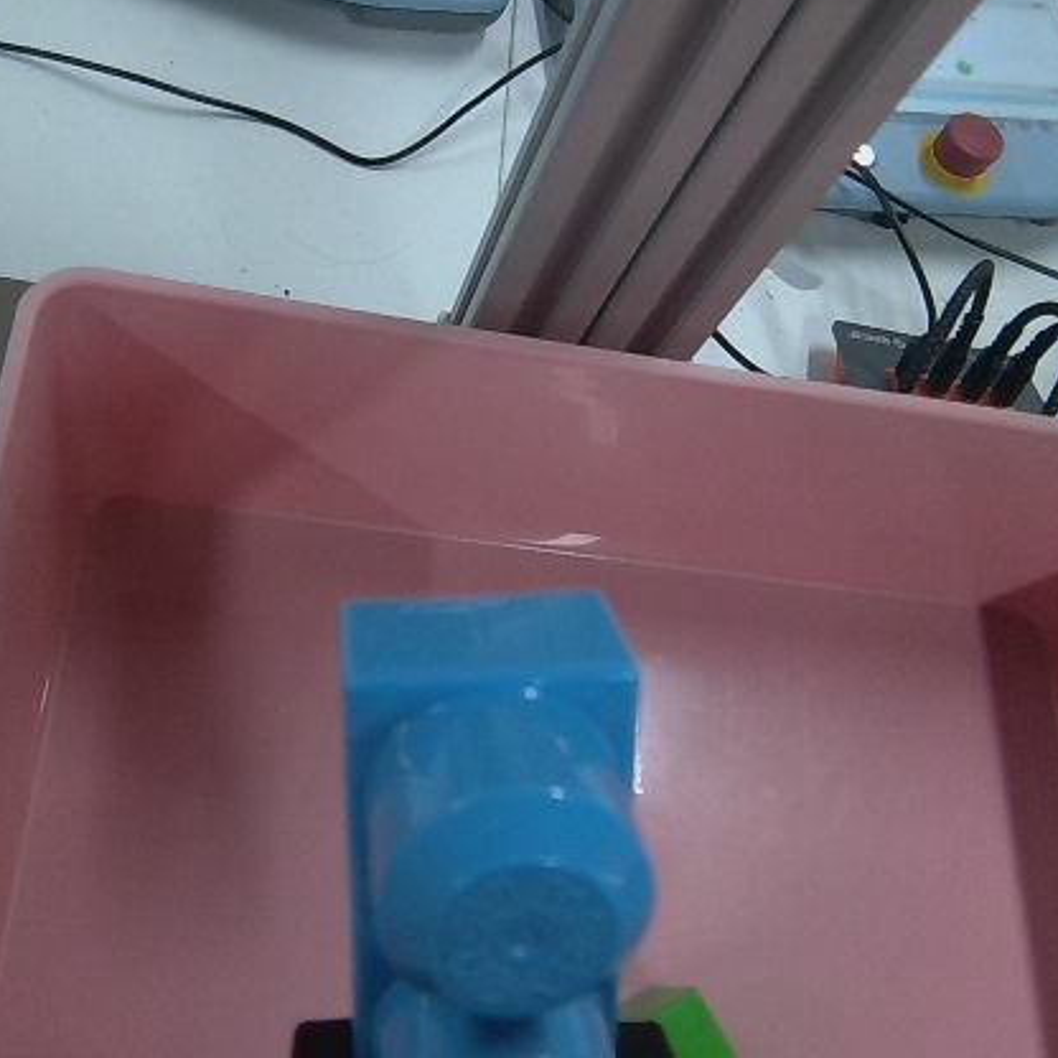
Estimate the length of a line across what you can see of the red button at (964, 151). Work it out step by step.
Actual span ~ 2.9 cm
Opposite edges: (950, 171), (988, 120)
Apparent span = sqrt((988 - 950)**2 + (171 - 120)**2) = 64 px
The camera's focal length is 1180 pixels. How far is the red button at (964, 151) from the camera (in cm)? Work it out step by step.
Depth = focal length * actual span / apparent span = 1180 * 2.9 / 64 = 53.5 cm
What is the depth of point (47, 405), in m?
0.267
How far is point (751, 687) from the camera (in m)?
0.354
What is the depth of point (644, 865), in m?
0.115
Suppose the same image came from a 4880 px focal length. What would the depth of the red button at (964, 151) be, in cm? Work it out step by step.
Depth = focal length * actual span / apparent span = 4880 * 2.9 / 64 = 221.1 cm
